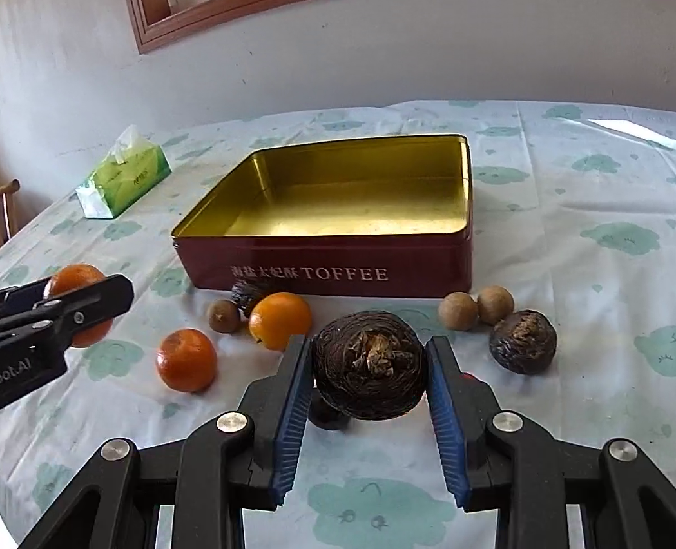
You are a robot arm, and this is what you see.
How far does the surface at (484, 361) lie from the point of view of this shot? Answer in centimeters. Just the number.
21.3
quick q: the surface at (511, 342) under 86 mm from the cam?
nope
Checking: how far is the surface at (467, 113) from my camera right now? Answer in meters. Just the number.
0.533
